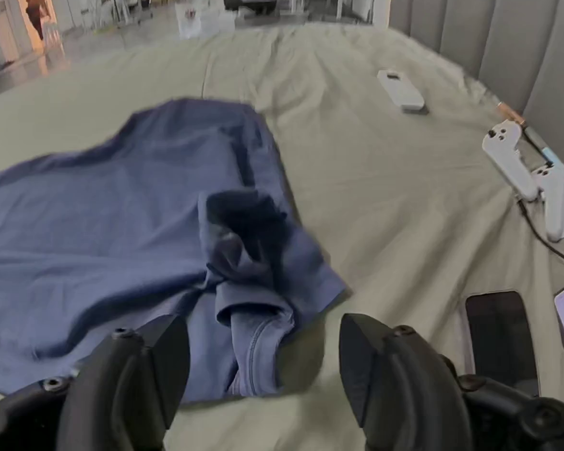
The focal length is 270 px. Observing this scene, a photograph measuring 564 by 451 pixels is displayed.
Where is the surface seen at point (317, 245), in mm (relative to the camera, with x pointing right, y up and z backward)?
(29, -17, -227)

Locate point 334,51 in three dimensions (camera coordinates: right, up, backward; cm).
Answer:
(12.9, 40.4, -54.5)

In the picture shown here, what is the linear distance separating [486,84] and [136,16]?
6.175 m

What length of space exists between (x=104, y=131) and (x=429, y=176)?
466 millimetres

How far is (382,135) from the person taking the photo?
1.095 feet

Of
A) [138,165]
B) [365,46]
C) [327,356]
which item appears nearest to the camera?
[327,356]

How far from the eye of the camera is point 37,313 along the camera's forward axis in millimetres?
176

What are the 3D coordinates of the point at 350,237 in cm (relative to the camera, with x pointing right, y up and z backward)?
(6.1, -1.1, -23.8)

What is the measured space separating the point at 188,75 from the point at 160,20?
468.8 centimetres

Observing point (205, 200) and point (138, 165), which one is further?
point (138, 165)

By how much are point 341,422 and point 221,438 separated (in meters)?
0.078

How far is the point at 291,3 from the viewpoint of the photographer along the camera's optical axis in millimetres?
3327

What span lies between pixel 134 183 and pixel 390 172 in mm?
289

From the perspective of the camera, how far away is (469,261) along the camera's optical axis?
0.217 meters

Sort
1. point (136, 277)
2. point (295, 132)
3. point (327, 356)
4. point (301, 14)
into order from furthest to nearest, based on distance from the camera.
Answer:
point (301, 14) → point (295, 132) → point (136, 277) → point (327, 356)

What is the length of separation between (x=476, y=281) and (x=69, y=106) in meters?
0.739

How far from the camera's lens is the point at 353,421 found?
0.149 metres

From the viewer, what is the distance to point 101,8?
3.761 metres

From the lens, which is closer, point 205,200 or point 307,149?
point 205,200

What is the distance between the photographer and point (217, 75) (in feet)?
1.517

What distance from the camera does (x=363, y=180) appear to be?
11.10 inches

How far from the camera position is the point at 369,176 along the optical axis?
28.5 cm

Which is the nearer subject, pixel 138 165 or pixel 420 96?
pixel 138 165
